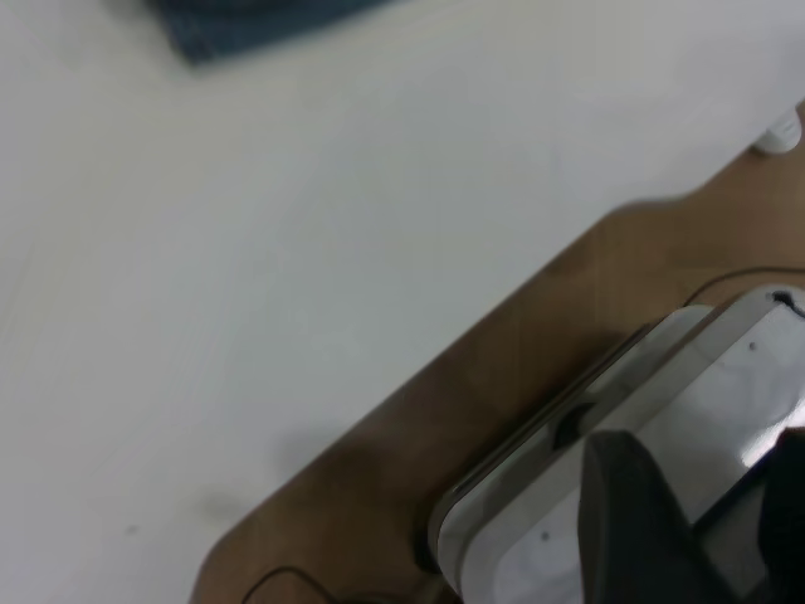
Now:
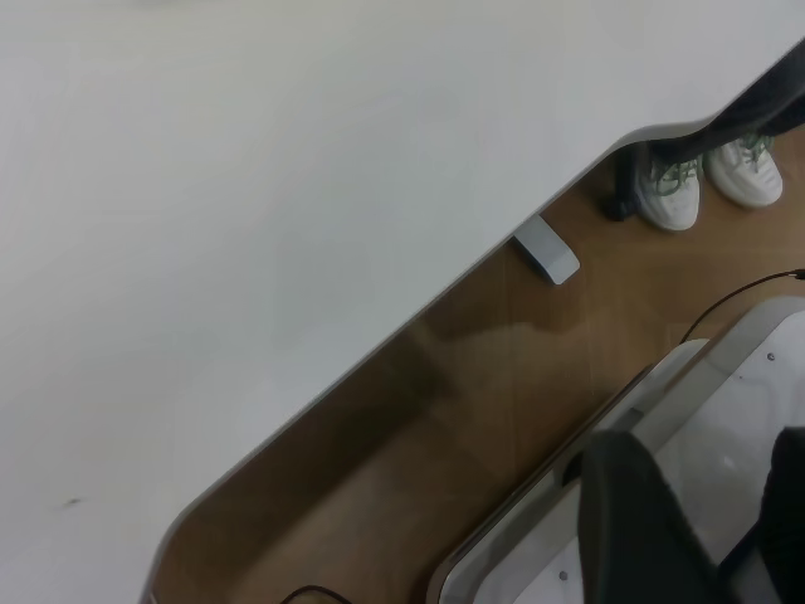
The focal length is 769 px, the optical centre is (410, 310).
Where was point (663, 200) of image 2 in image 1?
hidden
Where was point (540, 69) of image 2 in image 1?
[535, 145]
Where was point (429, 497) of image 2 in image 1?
[437, 430]
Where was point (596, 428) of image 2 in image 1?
[591, 389]
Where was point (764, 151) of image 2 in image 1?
hidden
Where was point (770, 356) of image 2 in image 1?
[752, 346]
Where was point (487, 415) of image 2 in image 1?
[494, 356]
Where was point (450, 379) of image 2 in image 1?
hidden
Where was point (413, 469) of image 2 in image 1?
[422, 405]
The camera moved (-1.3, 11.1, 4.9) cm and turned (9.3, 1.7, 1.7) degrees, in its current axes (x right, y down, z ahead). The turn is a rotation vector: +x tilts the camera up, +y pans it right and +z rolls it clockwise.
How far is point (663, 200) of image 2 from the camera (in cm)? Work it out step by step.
Match in image 1: hidden, so can't triangulate
Estimated depth ≈ 125.0 cm
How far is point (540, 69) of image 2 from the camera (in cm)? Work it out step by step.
Match in image 1: (535, 145)
Lens distortion: small
Without the rotation = (535, 145) rotated by (-9.3, -1.7, -1.7) degrees = (506, 269)
Shift in y = 269 − 69 = 200 px
Pixels from centre = 269 − 310 = -41 px
Depth = (focal length × move down − pixels from centre × move ahead) / shift = (769 × 11.1 − (-41) × 4.9) / 200 = (8535.9 − (-200.9)) / 200 = 8736.8 / 200 = 43.7 cm
